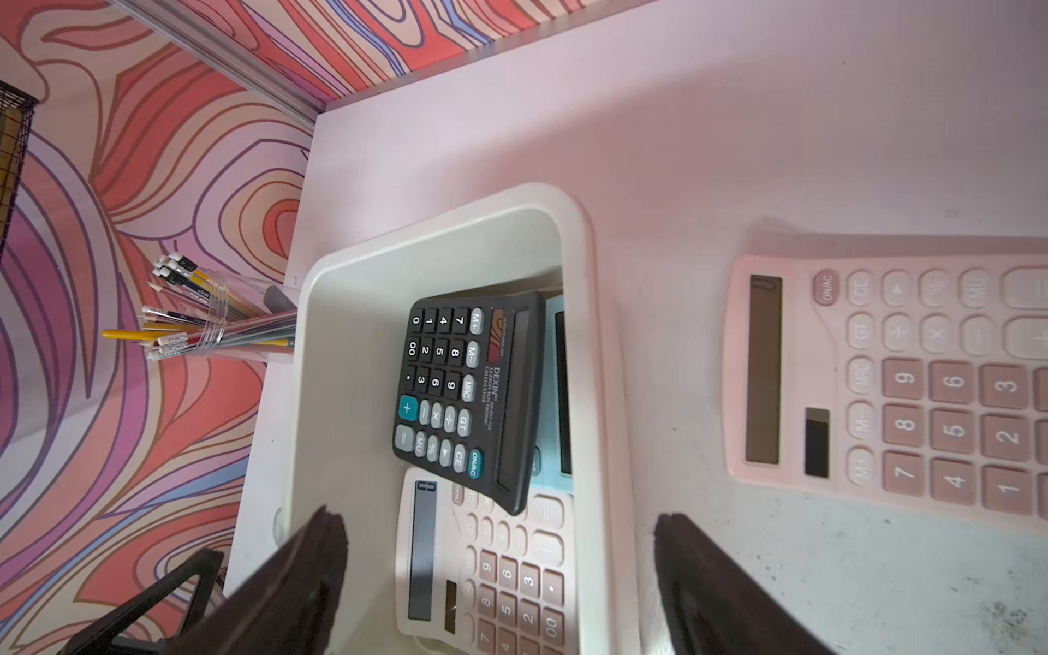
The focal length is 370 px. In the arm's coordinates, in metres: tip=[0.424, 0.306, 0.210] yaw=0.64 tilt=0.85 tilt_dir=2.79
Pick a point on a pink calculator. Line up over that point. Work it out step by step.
Pink calculator: pixel (906, 386)
Going straight down, the gripper lands at: (585, 495)
Offset right in the picture ≈ 0.128 m
Offset up in the picture ≈ 0.043 m
Picture right, in the arm's axes = (cos(yaw), sin(yaw)) = (cos(0.64), sin(0.64)) = (0.802, 0.597)
Picture up, in the arm's axes = (-sin(yaw), cos(yaw)) = (-0.597, 0.802)
Move = offset right × picture right + offset up × picture up = 0.128 × (0.802, 0.597) + 0.043 × (-0.597, 0.802) = (0.077, 0.111) m
New position = tip + move = (0.424, 0.306) + (0.077, 0.111) = (0.501, 0.417) m
Length of the move = √(0.077² + 0.111²) = 0.135 m
Lined up before moving (within 0.02 m)? 0.135 ≥ 0.02, so no
